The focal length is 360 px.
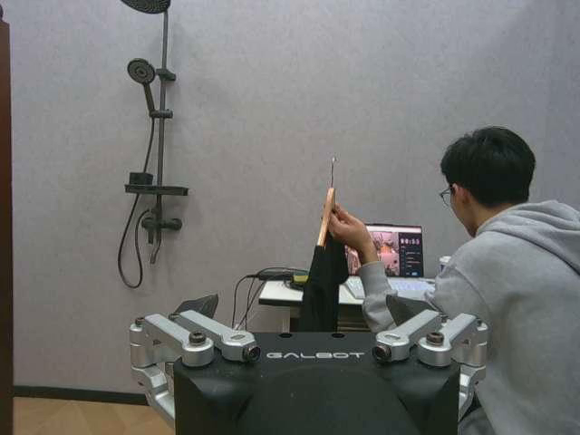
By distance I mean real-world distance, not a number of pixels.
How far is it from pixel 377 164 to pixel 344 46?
1.907 feet

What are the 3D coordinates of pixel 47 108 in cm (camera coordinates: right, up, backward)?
(-120.3, 56.4, -177.1)

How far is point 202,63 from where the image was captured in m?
1.720

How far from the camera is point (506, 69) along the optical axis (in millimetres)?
1644

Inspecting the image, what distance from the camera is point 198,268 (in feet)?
5.795

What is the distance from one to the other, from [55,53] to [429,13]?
6.008 ft

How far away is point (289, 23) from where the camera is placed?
1.688 m

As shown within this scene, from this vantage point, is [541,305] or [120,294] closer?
[541,305]

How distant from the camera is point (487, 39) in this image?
64.72 inches

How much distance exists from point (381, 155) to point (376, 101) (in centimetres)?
25.9

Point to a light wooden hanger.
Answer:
[327,216]

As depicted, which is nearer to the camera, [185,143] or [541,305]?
[541,305]

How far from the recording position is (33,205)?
1796 millimetres

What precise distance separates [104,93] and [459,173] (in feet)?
5.505

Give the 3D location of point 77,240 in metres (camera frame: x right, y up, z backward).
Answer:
(-1.061, -0.104, -1.791)

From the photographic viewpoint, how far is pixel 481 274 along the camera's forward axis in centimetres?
67.5

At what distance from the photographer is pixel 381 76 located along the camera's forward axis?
5.500 feet
